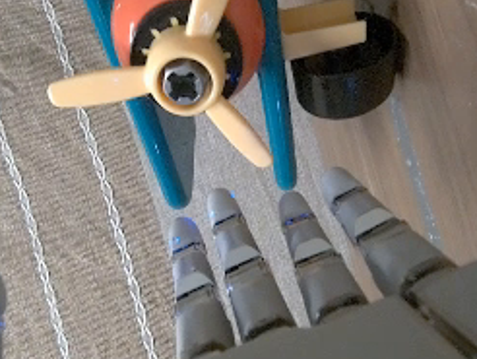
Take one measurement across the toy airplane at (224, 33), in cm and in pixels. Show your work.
Physical span: about 16.2 cm
Edges: (97, 33), (398, 33)
Span in pixels = 398 - 97 = 301 px
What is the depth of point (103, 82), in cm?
20.1
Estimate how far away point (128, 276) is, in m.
0.539
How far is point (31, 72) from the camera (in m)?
0.559
